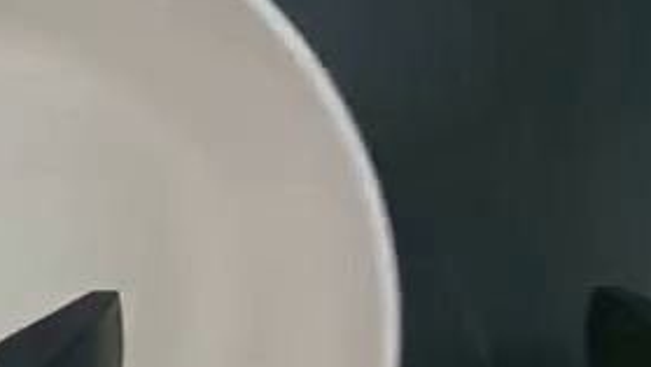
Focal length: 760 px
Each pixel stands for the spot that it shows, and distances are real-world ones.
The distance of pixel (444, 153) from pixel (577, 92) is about 4.3 centimetres.
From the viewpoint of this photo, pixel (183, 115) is 18.9 centimetres away.
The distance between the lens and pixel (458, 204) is 21.6 centimetres.
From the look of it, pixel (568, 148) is 22.1 centimetres from the camera.
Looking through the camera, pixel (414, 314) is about 21.5 centimetres away.
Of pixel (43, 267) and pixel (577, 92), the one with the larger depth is pixel (577, 92).
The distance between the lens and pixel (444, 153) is 21.4 centimetres.
